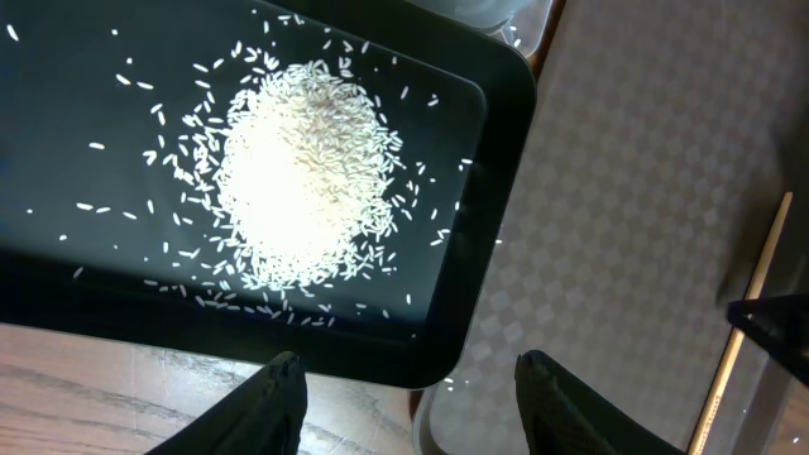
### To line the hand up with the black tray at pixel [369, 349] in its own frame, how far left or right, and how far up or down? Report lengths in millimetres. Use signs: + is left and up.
[+22, -101]

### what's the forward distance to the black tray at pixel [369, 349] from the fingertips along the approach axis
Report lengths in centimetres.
11.7

